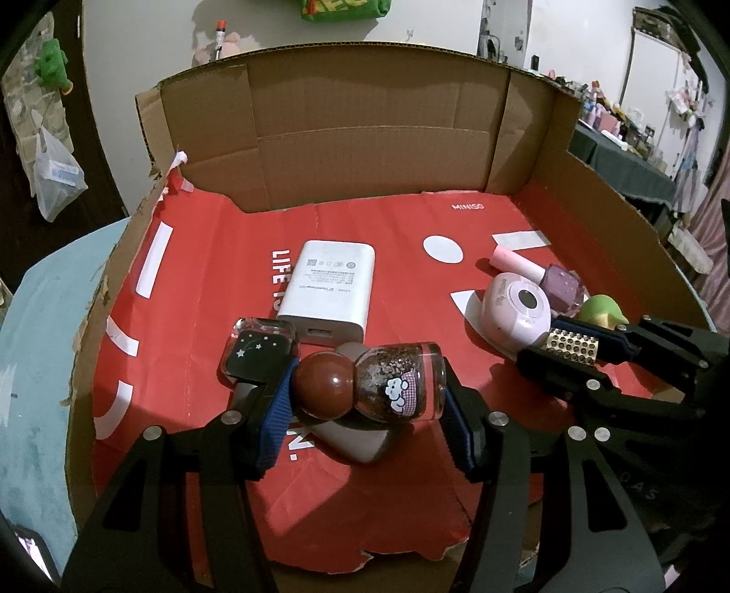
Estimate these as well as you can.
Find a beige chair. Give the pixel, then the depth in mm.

not in this picture

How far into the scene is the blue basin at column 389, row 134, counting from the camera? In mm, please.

not in the image

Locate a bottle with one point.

column 369, row 386

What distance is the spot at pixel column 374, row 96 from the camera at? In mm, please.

174

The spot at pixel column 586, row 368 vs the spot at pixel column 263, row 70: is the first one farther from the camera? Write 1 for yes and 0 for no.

0

